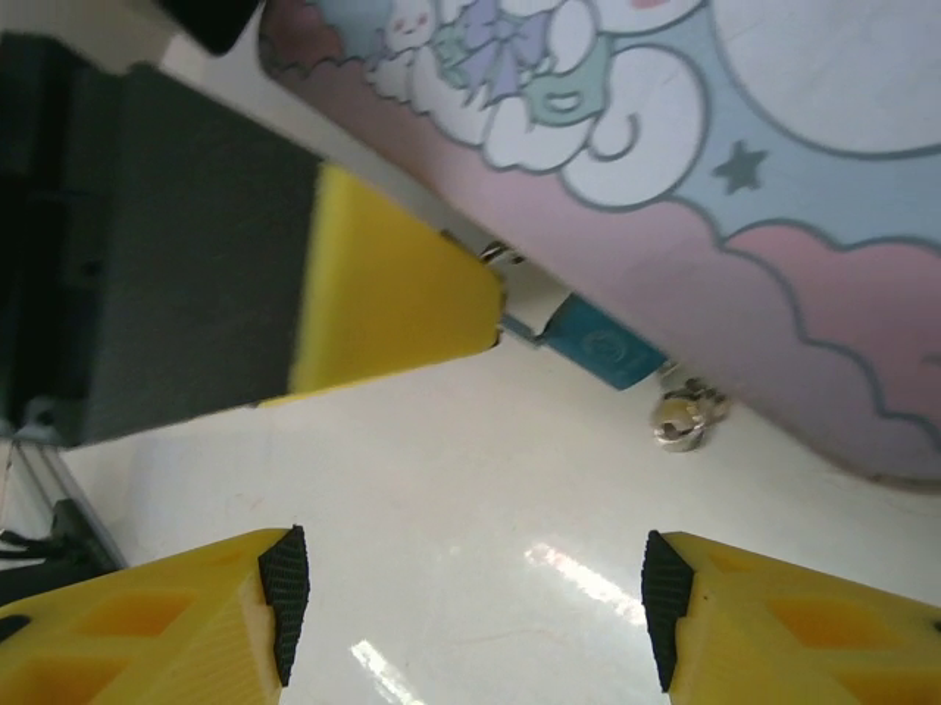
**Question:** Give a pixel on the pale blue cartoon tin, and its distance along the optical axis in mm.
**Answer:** [765, 162], 65 mm

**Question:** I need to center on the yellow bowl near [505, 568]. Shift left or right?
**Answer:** Not in frame

